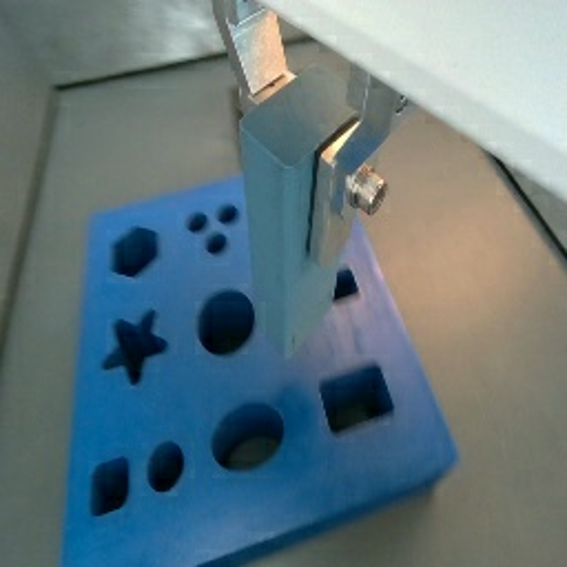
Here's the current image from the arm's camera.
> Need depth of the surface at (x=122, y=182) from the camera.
16.0 in
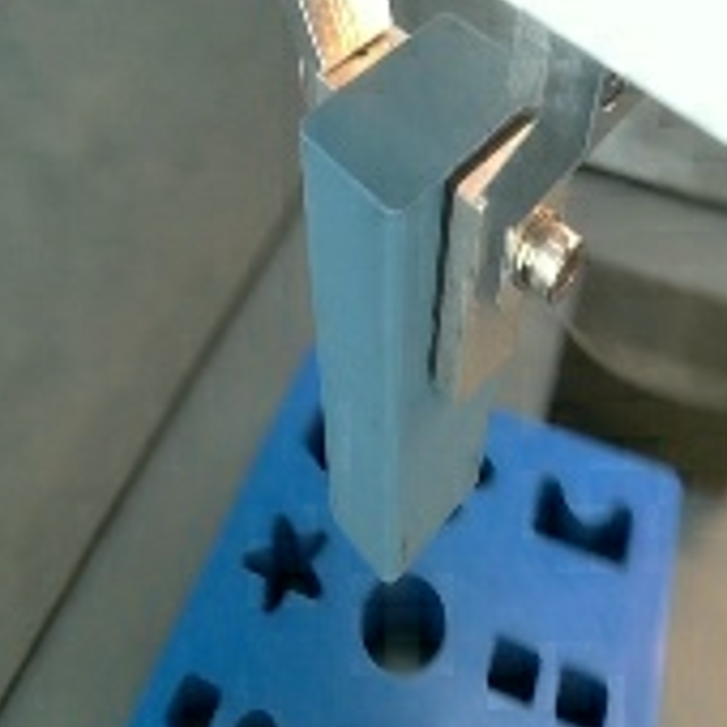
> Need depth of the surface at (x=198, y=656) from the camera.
12.6 in
